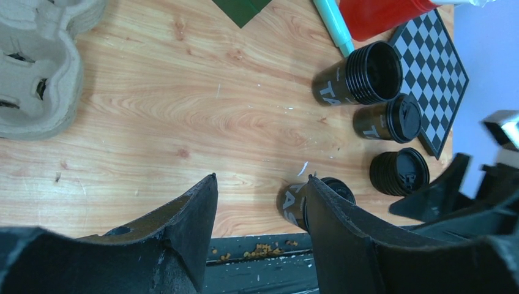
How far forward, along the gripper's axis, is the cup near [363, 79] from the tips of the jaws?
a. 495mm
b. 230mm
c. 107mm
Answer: b
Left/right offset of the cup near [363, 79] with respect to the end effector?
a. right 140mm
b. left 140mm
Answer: a
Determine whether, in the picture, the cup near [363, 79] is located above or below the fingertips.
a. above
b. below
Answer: a
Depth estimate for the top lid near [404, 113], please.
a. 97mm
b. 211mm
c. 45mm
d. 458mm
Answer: d
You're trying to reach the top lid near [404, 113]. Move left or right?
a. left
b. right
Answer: b
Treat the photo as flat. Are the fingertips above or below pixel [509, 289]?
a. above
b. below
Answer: a
